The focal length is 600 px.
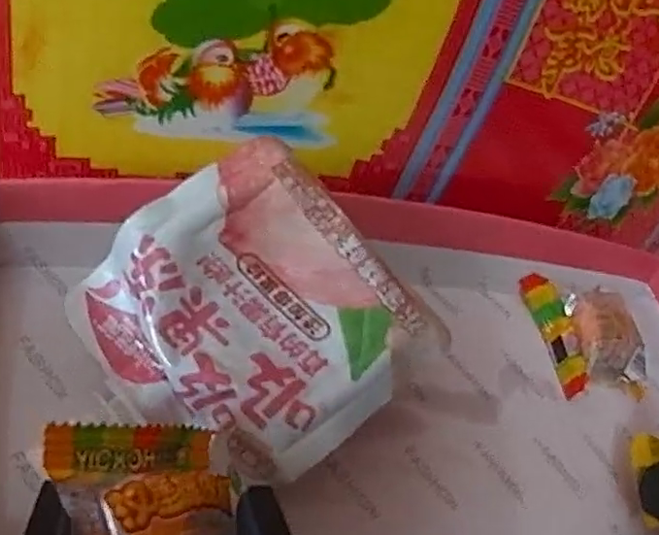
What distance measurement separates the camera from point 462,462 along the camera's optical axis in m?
0.171

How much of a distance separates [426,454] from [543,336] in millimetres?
84

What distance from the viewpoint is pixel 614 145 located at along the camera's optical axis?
208 millimetres

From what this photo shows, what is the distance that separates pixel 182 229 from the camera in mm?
133

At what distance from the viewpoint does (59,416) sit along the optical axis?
133 mm

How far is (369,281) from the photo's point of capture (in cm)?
14.4

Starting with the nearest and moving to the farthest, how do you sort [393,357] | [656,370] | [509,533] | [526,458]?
[393,357], [509,533], [526,458], [656,370]

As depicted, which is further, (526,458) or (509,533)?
(526,458)

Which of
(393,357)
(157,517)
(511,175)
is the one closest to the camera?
(157,517)

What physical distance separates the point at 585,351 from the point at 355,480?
108 mm

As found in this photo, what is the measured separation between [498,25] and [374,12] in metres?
0.039

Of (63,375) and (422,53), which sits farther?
(422,53)

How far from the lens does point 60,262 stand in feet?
0.530

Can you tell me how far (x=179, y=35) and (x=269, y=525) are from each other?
116mm

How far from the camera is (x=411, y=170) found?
0.197m

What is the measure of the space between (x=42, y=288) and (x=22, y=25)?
75 millimetres

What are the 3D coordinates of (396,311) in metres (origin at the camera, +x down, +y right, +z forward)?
(0.010, 0.016, 0.143)

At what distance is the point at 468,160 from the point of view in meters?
0.199

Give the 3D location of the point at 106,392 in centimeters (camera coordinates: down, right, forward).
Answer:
(3.2, -5.7, 14.2)

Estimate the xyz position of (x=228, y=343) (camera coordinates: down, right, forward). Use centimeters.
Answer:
(1.7, -2.3, 13.2)

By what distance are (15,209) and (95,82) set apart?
0.137 feet

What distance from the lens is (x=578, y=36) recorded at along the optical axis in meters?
0.168

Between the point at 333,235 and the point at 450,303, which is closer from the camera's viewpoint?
the point at 333,235
